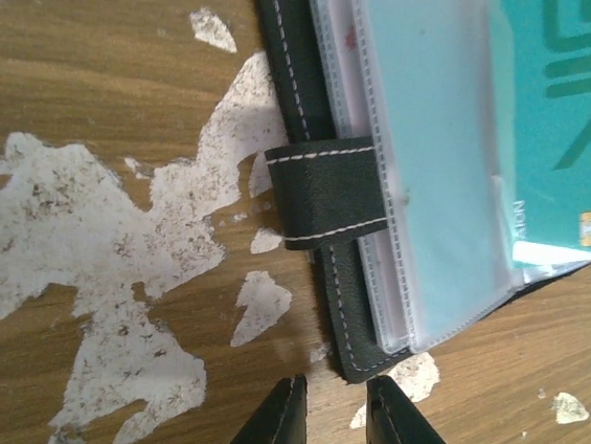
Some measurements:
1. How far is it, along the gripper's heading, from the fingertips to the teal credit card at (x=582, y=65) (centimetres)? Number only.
5.0
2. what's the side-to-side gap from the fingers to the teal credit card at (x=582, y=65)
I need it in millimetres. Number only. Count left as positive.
-67
